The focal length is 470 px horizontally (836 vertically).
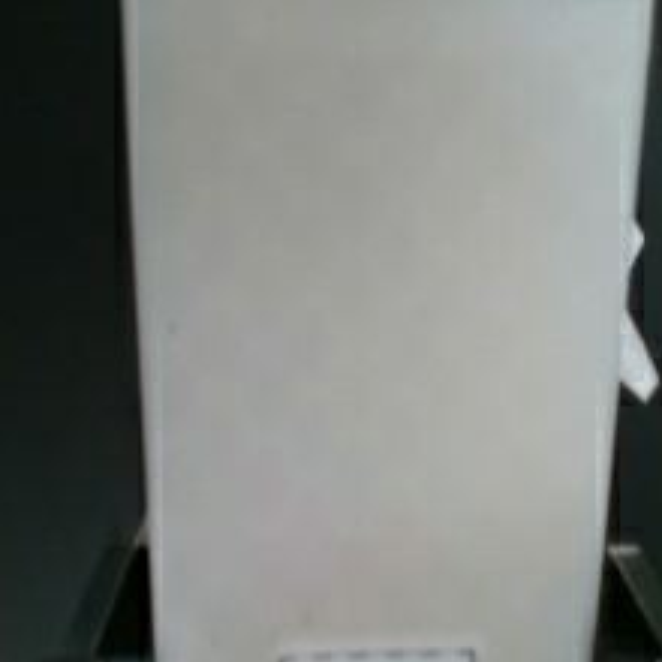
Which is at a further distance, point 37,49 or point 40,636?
point 40,636

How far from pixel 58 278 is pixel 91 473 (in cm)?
5.7

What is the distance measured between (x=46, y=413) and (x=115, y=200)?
0.236ft

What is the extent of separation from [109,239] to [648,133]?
0.833 ft

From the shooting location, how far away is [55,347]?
234 millimetres

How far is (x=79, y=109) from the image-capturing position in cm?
21.9

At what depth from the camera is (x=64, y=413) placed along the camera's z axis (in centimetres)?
23.9

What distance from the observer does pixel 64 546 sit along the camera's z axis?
249mm

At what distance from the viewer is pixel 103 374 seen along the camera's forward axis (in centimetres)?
23.6

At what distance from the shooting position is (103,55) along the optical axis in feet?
0.709

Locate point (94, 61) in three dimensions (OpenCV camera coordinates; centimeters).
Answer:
(-10.7, -6.8, 21.6)

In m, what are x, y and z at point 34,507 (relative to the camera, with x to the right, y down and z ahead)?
(-0.152, 0.051, 0.246)

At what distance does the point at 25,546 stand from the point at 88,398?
0.059m

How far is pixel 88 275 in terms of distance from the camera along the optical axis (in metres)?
0.230

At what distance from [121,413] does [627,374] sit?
0.826 feet

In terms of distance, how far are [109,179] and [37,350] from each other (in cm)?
6.2

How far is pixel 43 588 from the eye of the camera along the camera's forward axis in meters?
0.252

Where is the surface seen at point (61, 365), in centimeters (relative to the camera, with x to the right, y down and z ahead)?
(-13.2, 1.0, 23.6)

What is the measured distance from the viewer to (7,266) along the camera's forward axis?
0.229 metres
